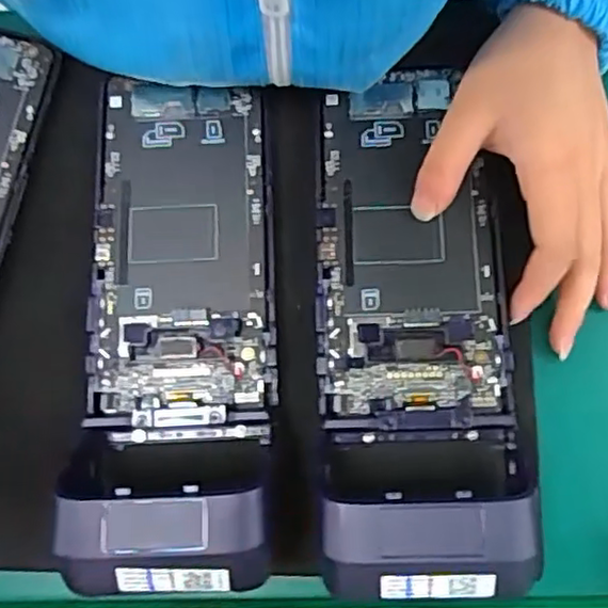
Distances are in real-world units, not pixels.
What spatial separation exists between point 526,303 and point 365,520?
113 millimetres

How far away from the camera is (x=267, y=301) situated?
0.983 feet

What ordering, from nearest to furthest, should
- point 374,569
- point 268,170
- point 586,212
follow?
point 374,569, point 586,212, point 268,170

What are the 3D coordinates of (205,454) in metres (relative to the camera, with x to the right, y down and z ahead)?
(-0.042, 0.064, 0.304)

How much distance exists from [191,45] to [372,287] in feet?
0.411

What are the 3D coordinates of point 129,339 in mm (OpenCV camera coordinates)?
(-74, 15, 296)

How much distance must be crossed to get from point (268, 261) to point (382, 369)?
6.8cm

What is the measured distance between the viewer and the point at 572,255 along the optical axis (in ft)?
0.906

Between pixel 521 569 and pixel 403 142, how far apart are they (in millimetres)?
179

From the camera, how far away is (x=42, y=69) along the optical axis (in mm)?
322

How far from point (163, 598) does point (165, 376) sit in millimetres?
85

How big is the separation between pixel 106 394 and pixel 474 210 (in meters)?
0.177

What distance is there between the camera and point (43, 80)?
0.322 metres

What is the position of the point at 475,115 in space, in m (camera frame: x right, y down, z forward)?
(0.071, -0.079, 0.278)

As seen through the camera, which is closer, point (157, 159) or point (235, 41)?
point (235, 41)

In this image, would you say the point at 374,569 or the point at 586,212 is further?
the point at 586,212

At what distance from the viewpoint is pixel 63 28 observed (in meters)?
0.291

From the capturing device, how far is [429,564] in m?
0.247

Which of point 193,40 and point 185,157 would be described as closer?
point 193,40

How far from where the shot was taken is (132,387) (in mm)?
298

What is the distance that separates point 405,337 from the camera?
0.286 meters

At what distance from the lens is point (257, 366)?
295 mm

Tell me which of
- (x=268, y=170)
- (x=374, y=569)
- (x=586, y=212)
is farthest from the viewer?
(x=268, y=170)
